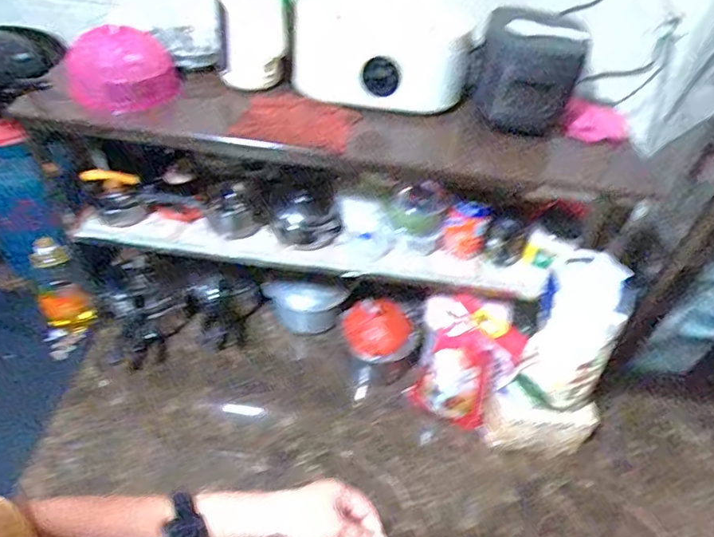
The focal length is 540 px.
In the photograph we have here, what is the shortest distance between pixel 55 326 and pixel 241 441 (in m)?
0.715

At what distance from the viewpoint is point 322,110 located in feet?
4.327

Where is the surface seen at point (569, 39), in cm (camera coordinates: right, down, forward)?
(49.1, -52.8, 126.5)

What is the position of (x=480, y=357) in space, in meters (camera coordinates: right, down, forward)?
(0.351, 0.252, 1.531)

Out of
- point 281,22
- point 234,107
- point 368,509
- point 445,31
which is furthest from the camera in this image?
point 445,31

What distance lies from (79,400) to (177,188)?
2.420 ft

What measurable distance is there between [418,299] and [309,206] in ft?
1.513

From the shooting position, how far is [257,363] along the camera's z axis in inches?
69.74

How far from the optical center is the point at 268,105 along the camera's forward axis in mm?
1284

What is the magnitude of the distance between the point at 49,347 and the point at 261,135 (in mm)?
1042

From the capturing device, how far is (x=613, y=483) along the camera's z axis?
1607 mm

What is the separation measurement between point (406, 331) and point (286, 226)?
494 millimetres

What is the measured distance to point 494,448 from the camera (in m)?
1.646

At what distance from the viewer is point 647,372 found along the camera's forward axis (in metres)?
1.815

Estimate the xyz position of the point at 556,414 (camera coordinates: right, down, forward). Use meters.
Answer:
(0.570, 0.416, 1.527)

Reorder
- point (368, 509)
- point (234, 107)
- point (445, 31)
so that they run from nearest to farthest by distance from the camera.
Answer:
1. point (368, 509)
2. point (234, 107)
3. point (445, 31)

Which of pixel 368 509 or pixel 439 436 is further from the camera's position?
pixel 439 436

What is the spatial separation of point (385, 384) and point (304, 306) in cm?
37.5

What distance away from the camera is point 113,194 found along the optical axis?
5.012 ft

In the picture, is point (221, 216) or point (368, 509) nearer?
point (368, 509)

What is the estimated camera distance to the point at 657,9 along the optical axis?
144.9 centimetres

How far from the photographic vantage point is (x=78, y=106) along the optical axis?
4.197ft

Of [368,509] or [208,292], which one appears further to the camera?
[208,292]
